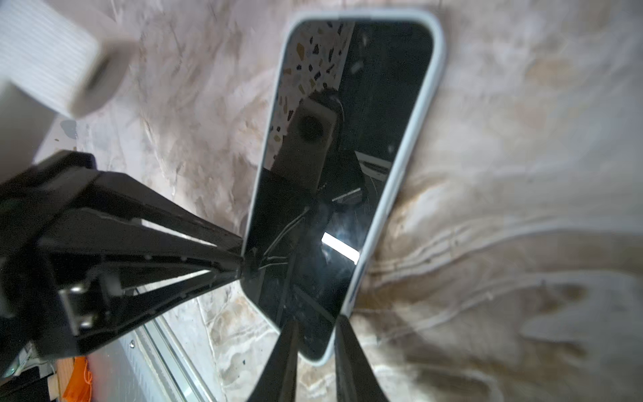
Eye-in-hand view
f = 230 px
Camera distance of the pale phone case at pixel [402, 167] (centimeters)? Roughly is fine. 9 centimetres or so.
Less than 7 centimetres between the lens and the point at [213, 200]? No.
Which object lies further away from the lens, the point at [196, 254] or the point at [80, 29]? My answer is the point at [196, 254].
Measure how far the point at [80, 29] and the pale phone case at pixel [402, 167] are from each other. [centimeters] Roughly is fine. approx 11 centimetres
